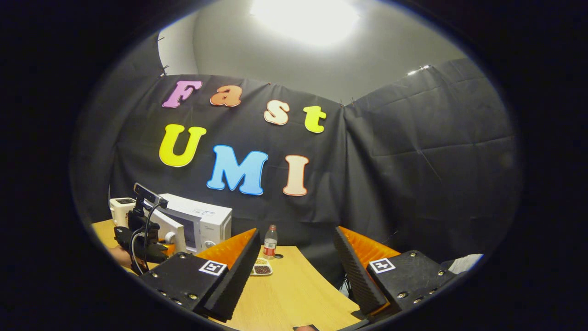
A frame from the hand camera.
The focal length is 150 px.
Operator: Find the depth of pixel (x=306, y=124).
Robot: 107.2 cm
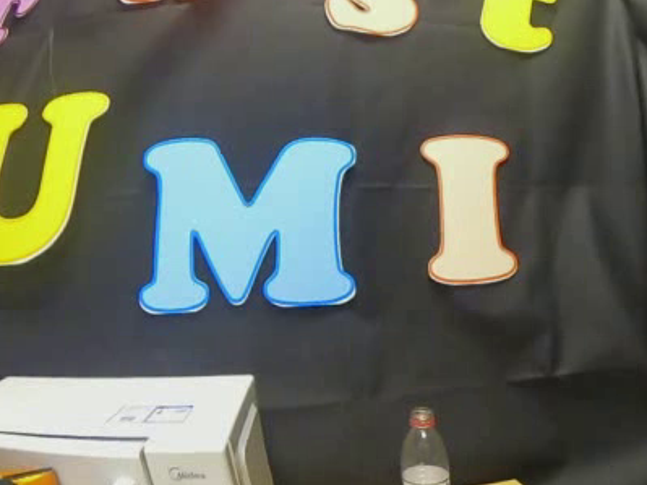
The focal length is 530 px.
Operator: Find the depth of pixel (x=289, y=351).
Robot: 84.9 cm
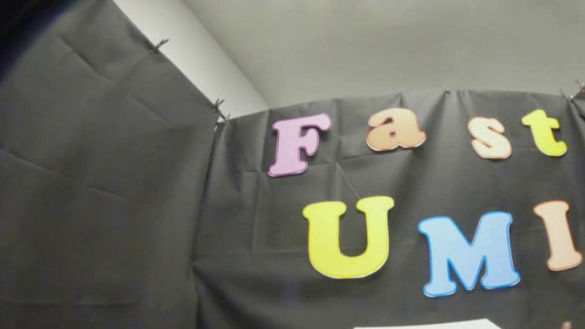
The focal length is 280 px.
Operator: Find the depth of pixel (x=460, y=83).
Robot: 224.3 cm
